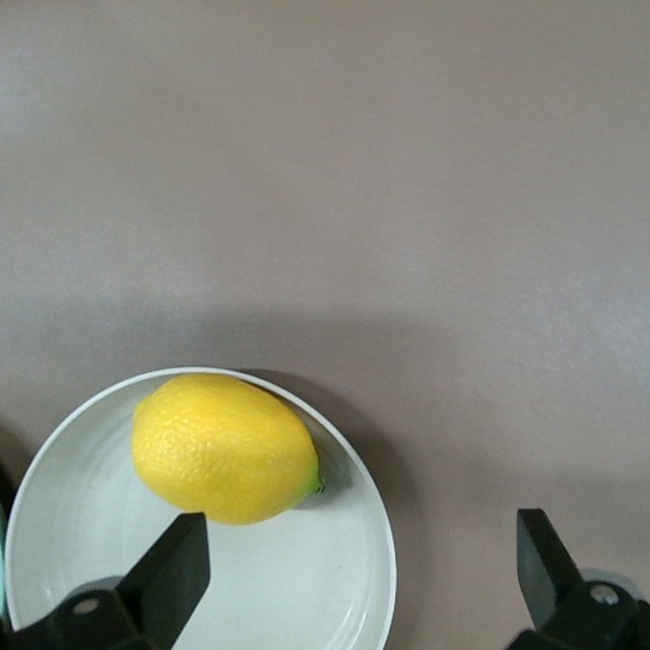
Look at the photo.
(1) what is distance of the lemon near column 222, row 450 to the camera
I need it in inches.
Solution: 8.7in
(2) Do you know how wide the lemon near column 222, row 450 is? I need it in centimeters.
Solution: 7.8cm
